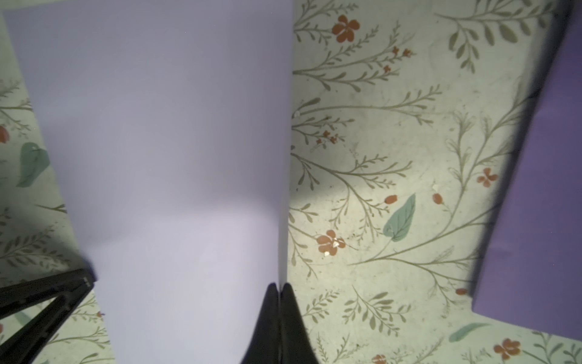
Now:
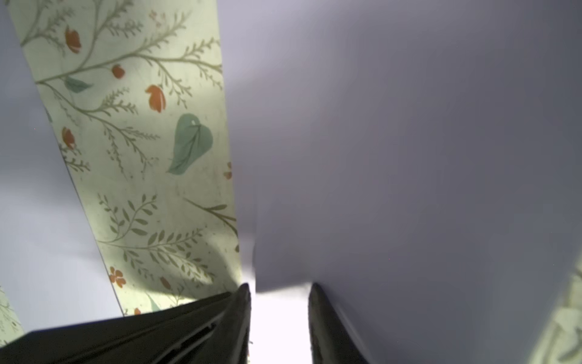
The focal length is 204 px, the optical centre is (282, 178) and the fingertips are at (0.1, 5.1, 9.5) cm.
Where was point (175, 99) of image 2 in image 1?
[17, 133]
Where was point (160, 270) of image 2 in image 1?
[19, 273]
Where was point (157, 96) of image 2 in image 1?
[1, 132]
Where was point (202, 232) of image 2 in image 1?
[54, 228]
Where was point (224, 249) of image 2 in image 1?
[73, 236]
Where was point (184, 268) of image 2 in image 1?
[42, 264]
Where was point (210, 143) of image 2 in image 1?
[49, 160]
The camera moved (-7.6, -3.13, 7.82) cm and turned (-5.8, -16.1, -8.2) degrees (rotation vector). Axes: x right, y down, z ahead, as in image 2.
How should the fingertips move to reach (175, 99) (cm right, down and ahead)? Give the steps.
Same point in image 1: (17, 133)
Lens distortion: small
Without the rotation = (17, 133) rotated by (5.8, 16.1, 8.2) degrees = (135, 99)
Parallax in x = 135 − 175 = -40 px
Pixels from centre = 135 − 282 = -147 px
Depth = (focal length × move right − pixels from centre × move ahead) / parallax = (204 × (-7.6) − (-147) × 7.82) / (-40) = (-1550.4 − (-1149.54)) / (-40) = -400.86 / (-40) = 10.0 cm
Right of the camera ≈ -5.2 cm
Down from the camera ≈ -3.6 cm
From the fingertips = (right, down, depth) − fingertips = (-5.2, -3.6, 10.0) − (0.1, 5.1, 9.5) = (-5.3, -8.7, 0.5) cm
Between the fingers? no
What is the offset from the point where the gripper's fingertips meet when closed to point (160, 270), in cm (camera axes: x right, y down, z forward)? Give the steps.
Same point in image 1: (19, 273)
Lens distortion: small
Without the rotation = (19, 273) rotated by (5.8, 16.1, 8.2) degrees = (132, 205)
Parallax in y = 205 − 270 = -65 px
Pixels from centre = 205 − 178 = 27 px
Depth = (focal length × move down − pixels from centre × move ahead) / parallax = (204 × (-3.13) − 27 × 7.82) / (-65) = (-638.52 − 211.14) / (-65) = -849.66 / (-65) = 13.1 cm
Right of the camera ≈ -7.8 cm
Down from the camera ≈ 5.5 cm
From the fingertips = (right, down, depth) − fingertips = (-7.8, 5.5, 13.1) − (0.1, 5.1, 9.5) = (-7.9, 0.4, 3.6) cm
Between the fingers? no
